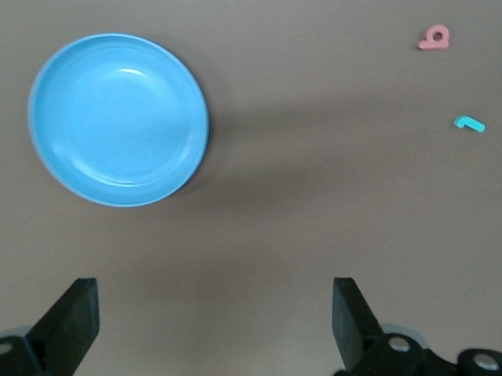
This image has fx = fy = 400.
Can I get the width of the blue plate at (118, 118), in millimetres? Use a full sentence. The real width of the blue plate at (118, 118) is roughly 198 millimeters.
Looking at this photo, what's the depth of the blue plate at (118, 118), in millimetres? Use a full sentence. Relative to the camera, the blue plate at (118, 118) sits at a depth of 459 millimeters.
